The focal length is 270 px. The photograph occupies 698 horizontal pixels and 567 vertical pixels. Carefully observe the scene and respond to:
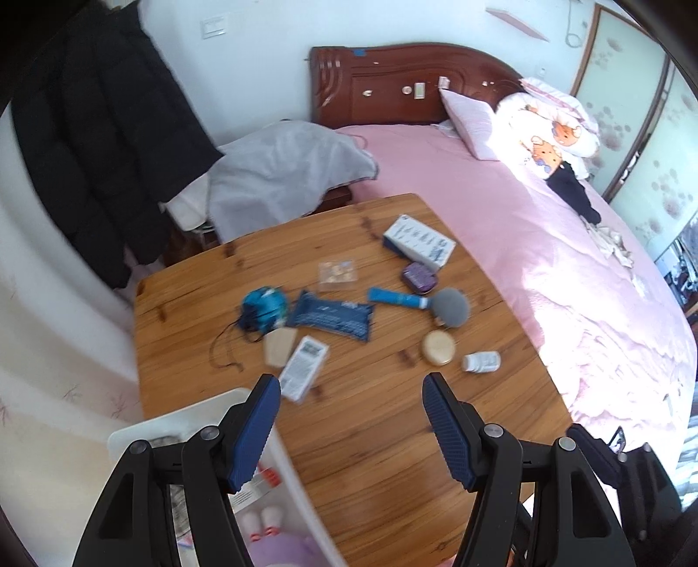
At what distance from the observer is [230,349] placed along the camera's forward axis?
1.246 ft

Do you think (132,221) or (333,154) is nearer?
(132,221)

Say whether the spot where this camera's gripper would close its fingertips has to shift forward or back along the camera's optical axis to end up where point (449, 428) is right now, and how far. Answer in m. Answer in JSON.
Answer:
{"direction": "back", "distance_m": 0.052}

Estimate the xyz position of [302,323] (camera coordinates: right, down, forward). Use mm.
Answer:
(-65, 41, 381)

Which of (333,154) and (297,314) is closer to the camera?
(297,314)

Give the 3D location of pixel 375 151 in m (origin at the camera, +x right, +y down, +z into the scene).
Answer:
(0.098, -0.508, 0.853)

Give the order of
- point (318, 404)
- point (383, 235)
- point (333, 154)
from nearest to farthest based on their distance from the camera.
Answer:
point (318, 404) → point (383, 235) → point (333, 154)

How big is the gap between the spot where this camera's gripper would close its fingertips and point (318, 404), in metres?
0.251

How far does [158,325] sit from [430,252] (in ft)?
1.624

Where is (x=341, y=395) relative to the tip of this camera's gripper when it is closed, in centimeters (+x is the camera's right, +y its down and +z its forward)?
(-0.8, 10.6, 22.8)

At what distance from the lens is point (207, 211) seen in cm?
63.7

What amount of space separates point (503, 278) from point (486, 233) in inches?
6.29

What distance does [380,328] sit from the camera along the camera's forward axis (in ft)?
1.346

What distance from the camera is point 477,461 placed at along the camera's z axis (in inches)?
2.37

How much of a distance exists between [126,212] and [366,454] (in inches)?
24.78

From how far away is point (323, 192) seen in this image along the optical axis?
0.730 m

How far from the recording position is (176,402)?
0.327 meters

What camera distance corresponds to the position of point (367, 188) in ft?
2.459

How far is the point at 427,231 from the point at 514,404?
1.097 feet

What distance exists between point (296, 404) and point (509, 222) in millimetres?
810

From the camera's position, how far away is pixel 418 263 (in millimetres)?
443

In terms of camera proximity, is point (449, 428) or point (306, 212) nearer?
point (449, 428)

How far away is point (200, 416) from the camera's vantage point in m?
0.267

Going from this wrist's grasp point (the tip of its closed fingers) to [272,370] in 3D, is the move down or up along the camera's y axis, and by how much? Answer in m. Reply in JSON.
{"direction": "down", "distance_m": 0.073}

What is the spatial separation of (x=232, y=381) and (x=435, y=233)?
0.418 m

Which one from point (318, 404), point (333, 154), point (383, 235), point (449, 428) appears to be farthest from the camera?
point (333, 154)

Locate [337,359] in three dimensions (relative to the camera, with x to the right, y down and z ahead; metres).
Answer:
(-0.016, 0.093, 0.383)
